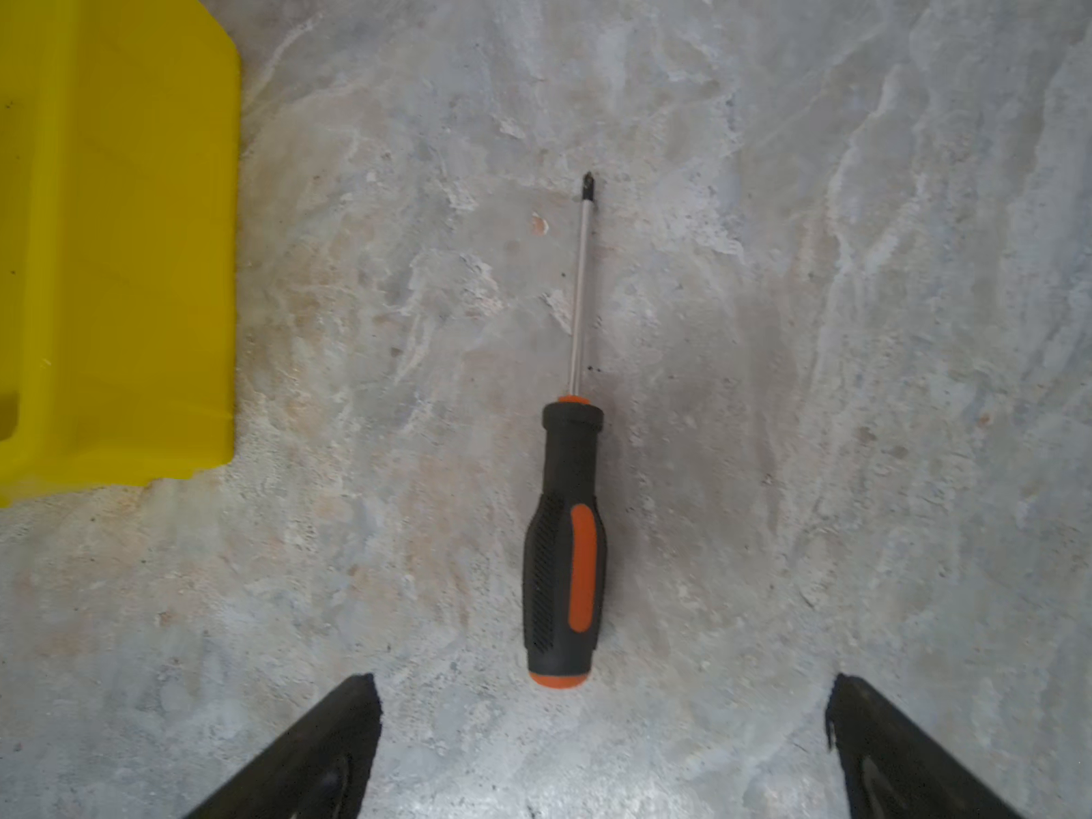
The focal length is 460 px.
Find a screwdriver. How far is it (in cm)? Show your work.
Location: (567, 536)
Edge pixels: (560, 688), (576, 269)
Size in the image = √((576 - 560)² + (688 - 269)²) = 419 px
Actual size ≈ 15.3 cm
Distance = focal length × actual size / size in the image = 460 × 15.3 / 419 = 16.8 cm
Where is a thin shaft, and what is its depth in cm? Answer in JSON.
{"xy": [585, 206], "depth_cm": 20.6}
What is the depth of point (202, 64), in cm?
22.3
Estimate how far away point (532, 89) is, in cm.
22.8
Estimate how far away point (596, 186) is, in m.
0.21
